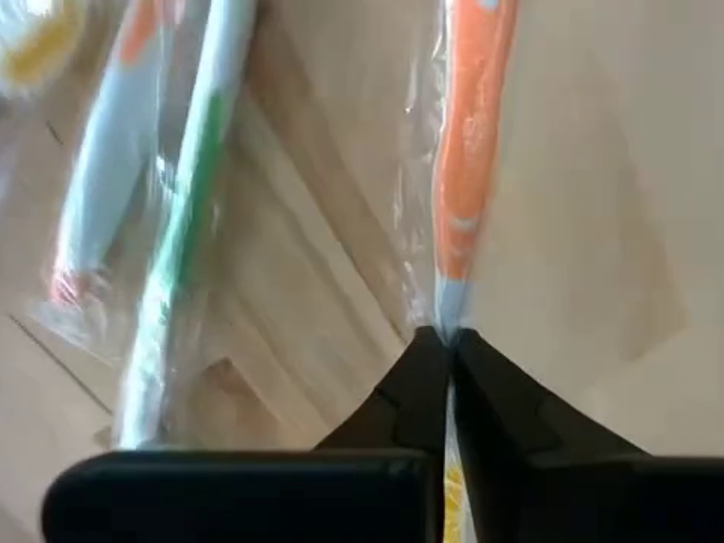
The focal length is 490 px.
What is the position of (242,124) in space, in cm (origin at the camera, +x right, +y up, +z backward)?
(-3.0, 3.7, -12.5)

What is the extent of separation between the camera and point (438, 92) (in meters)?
0.129

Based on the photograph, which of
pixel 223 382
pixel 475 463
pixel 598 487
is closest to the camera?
pixel 598 487

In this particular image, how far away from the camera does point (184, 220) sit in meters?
0.126

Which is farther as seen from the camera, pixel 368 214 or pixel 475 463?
pixel 368 214

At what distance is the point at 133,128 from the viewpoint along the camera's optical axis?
0.120 metres

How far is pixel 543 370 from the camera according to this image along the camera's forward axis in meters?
0.152

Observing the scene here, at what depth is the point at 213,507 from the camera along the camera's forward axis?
3.6 cm

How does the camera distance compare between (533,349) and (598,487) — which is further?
(533,349)

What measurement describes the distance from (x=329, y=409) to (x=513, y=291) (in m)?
0.065

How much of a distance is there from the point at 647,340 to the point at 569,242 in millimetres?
47

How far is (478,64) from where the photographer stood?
0.420 feet

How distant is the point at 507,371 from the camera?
0.082 m

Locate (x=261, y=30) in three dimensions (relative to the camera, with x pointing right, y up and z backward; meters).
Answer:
(-0.024, 0.058, -0.121)

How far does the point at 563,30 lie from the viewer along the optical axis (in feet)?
0.422

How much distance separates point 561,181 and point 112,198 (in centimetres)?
12.0
